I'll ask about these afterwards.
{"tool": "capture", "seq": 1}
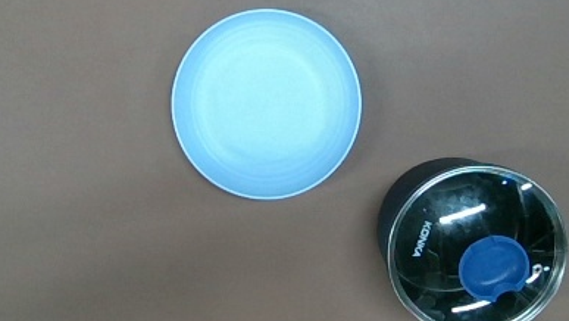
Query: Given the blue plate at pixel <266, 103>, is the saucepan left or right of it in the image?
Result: Right.
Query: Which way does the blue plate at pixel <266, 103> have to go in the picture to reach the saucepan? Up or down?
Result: Down.
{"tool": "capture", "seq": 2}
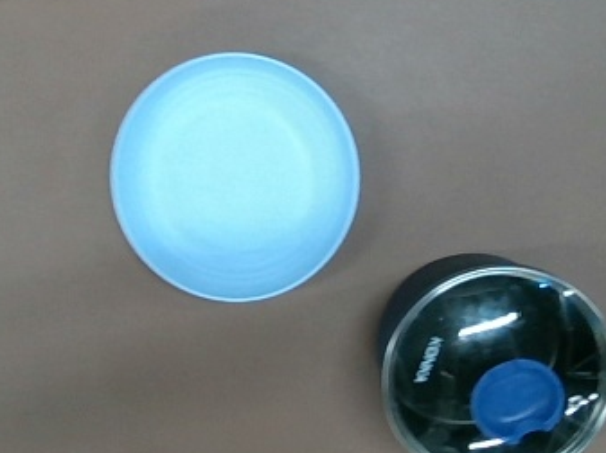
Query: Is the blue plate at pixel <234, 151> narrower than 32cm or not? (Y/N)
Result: Y.
